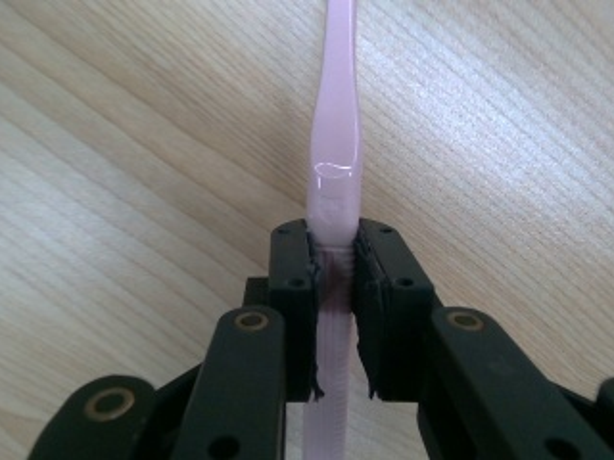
I want the one farther from the camera, the spot at (294, 213) or the pink toothbrush located at (334, 144).
Probably the spot at (294, 213).
I want the one farther from the camera, the spot at (430, 58) or the spot at (342, 154).
Probably the spot at (430, 58).
I want the one farther from the camera, the spot at (68, 219) or the spot at (396, 367).
Probably the spot at (68, 219).
Say whether the spot at (566, 46) is located less than 18 centimetres from the camera that shot this.
Yes
Distance between the spot at (68, 219) and the pink toothbrush located at (334, 144) please
approx 9.7 centimetres
